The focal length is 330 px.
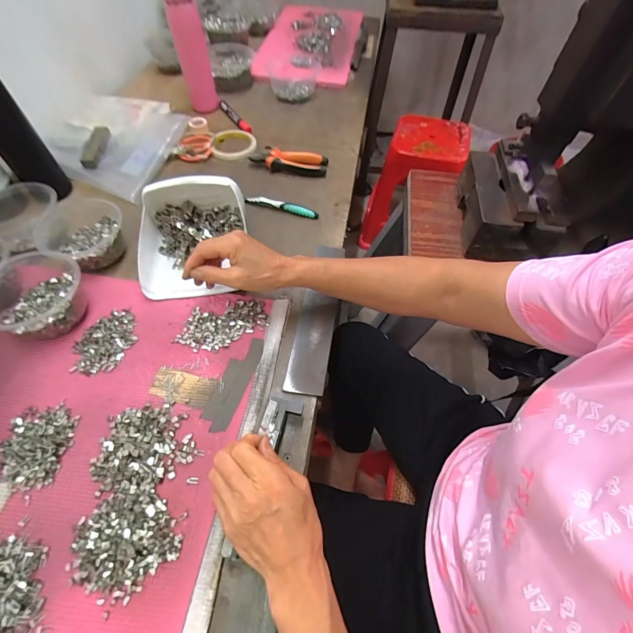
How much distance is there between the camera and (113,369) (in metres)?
0.400

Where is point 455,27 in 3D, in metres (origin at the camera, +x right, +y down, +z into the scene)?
(0.529, -1.098, 1.250)

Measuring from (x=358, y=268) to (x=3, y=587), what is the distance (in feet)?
1.478

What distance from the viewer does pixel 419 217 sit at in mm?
635

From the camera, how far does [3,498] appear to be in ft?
1.058

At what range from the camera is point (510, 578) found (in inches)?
9.90

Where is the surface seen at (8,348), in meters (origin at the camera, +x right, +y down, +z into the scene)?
(-0.383, 0.040, 0.410)

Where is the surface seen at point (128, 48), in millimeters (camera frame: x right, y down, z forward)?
(-448, -639, 786)

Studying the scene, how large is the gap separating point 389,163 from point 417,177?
24.37 inches

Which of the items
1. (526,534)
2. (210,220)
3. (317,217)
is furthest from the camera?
(317,217)

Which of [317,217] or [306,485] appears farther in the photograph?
[317,217]

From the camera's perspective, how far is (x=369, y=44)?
1027 millimetres

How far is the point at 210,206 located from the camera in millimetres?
547

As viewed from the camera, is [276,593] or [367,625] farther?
[367,625]

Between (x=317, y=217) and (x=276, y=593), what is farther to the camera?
(x=317, y=217)

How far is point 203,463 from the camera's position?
1.140 feet

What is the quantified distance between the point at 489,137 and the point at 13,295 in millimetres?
2288

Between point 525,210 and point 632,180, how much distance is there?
13.3 cm

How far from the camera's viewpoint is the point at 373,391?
0.620 meters

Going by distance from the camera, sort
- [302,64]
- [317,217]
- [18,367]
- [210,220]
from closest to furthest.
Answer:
[18,367] → [210,220] → [317,217] → [302,64]

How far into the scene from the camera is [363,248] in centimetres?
150.3

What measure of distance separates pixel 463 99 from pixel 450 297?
5.565 feet

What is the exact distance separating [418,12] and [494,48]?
382 mm
